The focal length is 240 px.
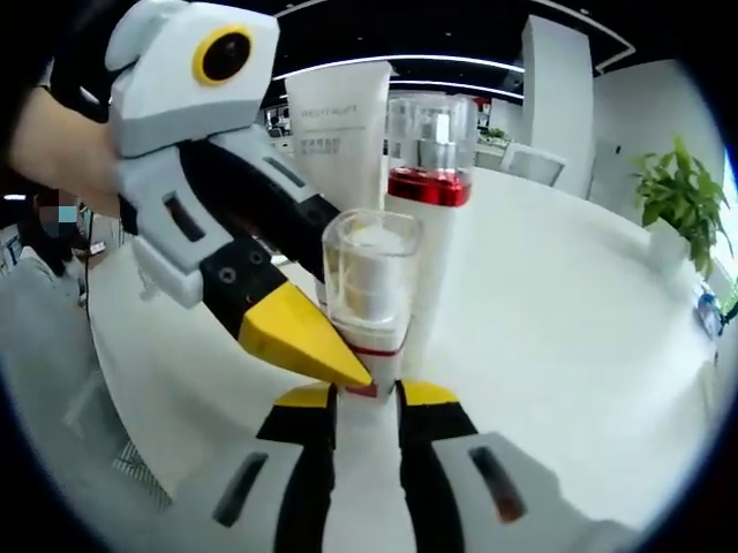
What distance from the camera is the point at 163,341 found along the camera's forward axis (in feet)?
0.564

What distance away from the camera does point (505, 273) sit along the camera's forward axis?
25.8 centimetres

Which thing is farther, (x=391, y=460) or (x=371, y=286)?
(x=391, y=460)

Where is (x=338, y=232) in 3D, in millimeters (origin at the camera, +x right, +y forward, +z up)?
(-9, 74, 13)

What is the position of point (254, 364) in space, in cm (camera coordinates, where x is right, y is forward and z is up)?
(-8.8, 16.5, -6.9)

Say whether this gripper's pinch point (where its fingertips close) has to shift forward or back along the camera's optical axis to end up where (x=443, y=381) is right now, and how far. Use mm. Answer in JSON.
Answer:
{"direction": "forward", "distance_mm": 26}

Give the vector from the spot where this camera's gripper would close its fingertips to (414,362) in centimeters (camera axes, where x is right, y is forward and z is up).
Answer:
(2.1, 3.1, -0.5)

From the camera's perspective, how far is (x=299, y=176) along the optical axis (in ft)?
0.365

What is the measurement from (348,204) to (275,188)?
43 mm

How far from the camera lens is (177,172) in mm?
67

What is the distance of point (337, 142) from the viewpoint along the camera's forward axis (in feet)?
0.369

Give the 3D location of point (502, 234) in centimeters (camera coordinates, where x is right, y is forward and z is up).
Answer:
(22.0, 34.8, 6.7)

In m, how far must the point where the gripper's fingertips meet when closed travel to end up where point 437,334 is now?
0.078

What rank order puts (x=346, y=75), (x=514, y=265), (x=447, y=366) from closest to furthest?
(x=346, y=75) → (x=447, y=366) → (x=514, y=265)

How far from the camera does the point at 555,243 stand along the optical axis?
1.081 feet

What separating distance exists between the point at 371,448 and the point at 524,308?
19.6 centimetres

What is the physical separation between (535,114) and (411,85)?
381.8cm

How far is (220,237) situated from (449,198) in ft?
0.293

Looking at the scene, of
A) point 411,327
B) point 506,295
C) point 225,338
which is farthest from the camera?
point 506,295

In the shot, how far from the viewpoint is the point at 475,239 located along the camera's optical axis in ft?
1.087

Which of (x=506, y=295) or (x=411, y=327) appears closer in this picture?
(x=411, y=327)

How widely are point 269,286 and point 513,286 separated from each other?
25.8 centimetres

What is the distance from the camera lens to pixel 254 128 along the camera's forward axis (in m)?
0.106

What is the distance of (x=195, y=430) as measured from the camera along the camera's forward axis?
0.110m

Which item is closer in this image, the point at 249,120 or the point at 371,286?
the point at 371,286

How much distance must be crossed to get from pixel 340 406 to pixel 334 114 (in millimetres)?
172

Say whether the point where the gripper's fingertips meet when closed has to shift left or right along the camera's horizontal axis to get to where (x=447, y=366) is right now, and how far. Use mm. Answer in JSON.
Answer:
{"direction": "right", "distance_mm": 48}
